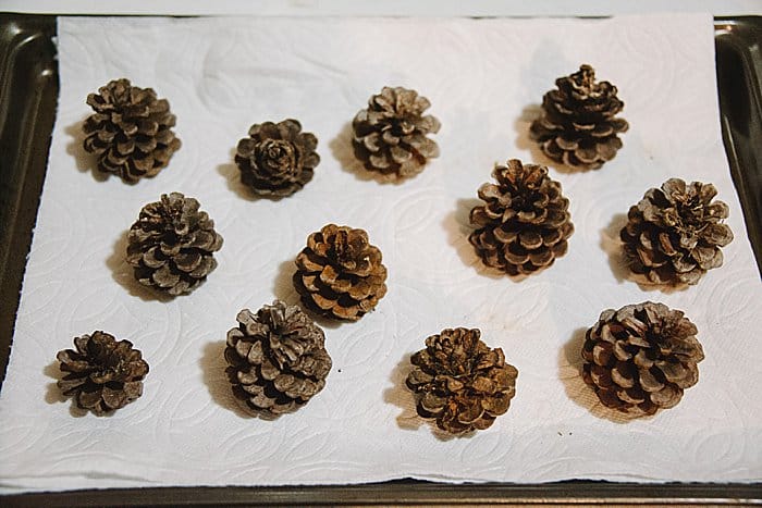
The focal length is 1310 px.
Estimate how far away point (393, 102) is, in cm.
74.6
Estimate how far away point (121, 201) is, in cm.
74.4
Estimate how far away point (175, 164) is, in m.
0.759
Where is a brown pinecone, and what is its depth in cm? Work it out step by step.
Position in the image: (641, 358)
Edge pixels: (582, 373), (699, 343)
Size in pixels = √((699 - 582)² + (373 - 343)²) = 121 px
Physical size ≈ 6.2 cm
Distance = focal length · physical size / size in pixels = 1310 · 6.2 / 121 = 67.1 cm
